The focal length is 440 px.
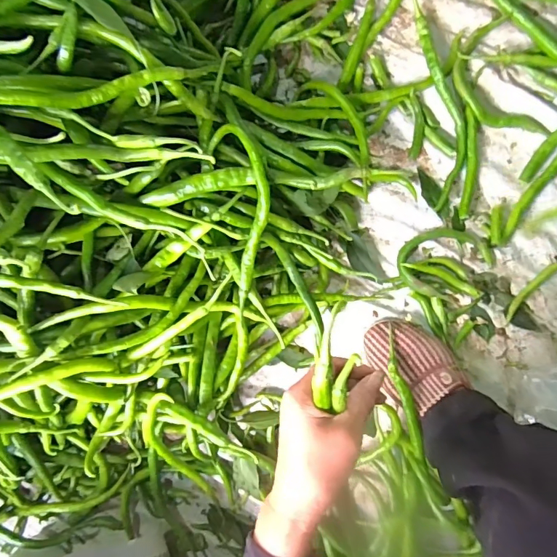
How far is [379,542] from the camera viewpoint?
562mm

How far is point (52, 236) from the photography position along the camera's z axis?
453 millimetres

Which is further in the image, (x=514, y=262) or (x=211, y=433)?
(x=514, y=262)

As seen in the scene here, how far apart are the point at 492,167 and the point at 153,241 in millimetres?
439

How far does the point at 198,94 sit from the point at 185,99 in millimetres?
56

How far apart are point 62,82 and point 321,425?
1.254 ft

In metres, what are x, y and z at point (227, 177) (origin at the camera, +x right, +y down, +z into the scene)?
(-0.054, -0.107, 0.466)

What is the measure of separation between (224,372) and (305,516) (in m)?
0.257

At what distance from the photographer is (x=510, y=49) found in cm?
56.1

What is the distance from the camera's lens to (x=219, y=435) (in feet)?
1.678

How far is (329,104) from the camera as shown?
573mm

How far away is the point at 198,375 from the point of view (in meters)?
0.551

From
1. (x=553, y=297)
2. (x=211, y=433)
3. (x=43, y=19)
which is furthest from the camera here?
(x=553, y=297)

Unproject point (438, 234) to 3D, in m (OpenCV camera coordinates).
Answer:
(0.210, -0.058, 0.582)

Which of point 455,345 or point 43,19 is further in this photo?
point 455,345

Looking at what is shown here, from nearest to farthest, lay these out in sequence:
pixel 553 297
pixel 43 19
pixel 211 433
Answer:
1. pixel 43 19
2. pixel 211 433
3. pixel 553 297

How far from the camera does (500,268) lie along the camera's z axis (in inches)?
22.48

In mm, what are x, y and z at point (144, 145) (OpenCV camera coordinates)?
(-132, -131, 437)

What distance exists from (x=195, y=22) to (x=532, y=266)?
1.755 ft

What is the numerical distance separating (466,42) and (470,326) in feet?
1.190

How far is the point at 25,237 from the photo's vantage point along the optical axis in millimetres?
466

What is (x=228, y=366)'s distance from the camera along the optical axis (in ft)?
1.812
